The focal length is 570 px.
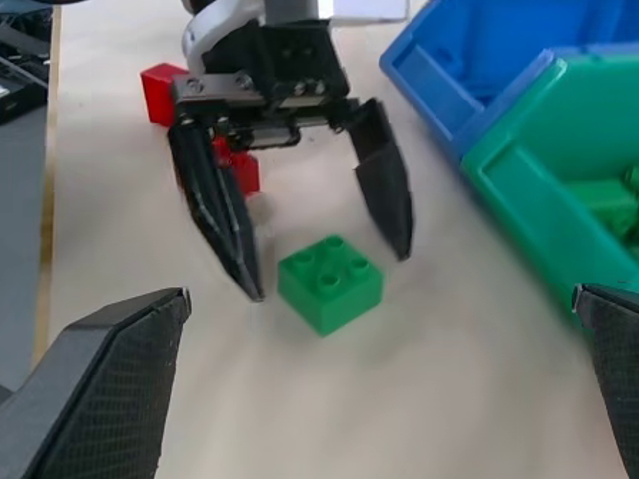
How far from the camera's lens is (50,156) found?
0.319 metres

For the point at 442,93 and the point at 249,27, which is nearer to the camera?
the point at 249,27

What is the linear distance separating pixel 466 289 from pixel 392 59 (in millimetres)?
163

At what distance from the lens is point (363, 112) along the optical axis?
0.821 ft

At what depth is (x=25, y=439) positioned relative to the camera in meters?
0.058

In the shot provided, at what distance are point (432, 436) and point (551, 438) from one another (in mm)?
42

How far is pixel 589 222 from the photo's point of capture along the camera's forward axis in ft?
0.691

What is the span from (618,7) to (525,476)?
12.90 inches

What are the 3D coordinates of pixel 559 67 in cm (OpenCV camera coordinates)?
(10.4, -7.5, 24.0)

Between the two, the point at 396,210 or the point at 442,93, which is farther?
the point at 442,93

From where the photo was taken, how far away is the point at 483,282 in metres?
0.247

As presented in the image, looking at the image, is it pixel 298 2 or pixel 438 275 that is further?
pixel 438 275

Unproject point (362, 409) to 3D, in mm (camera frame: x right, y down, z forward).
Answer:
(15, 61, 199)

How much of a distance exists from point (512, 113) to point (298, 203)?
0.112m

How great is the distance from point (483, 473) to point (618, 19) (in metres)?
0.329

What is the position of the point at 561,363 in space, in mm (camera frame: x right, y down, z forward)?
(95, 49, 213)

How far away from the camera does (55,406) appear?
0.062 m

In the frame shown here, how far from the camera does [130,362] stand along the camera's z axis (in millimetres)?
77

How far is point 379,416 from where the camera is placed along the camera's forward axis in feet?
0.647

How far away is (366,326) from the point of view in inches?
9.01

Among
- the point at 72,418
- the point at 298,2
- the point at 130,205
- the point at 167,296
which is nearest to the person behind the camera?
the point at 72,418

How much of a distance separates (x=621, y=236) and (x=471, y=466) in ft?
0.421

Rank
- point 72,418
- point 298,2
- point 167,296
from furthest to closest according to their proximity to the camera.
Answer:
point 298,2, point 167,296, point 72,418
